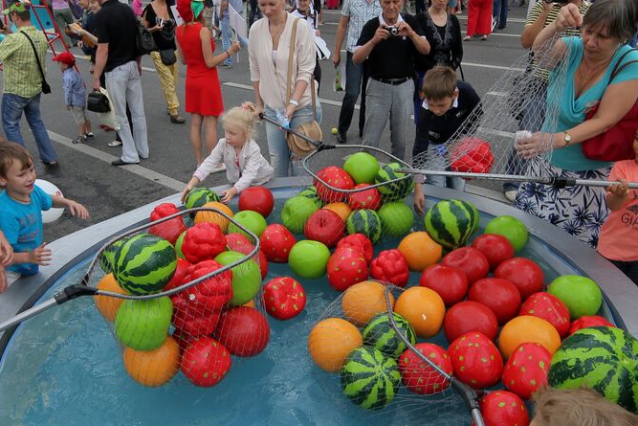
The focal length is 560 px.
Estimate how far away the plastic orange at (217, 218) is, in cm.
386.9
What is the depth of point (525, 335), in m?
3.233
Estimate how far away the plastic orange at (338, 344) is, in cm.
329.7
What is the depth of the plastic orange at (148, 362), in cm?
324.0
